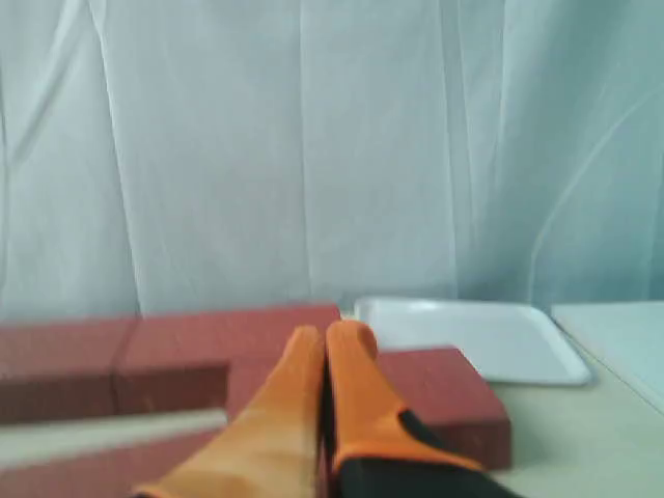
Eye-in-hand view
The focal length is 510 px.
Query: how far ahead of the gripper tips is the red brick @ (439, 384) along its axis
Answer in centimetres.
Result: About 28.1 centimetres.
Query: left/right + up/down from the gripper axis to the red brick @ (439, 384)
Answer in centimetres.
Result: Right by 10.1 centimetres, down by 22.0 centimetres.
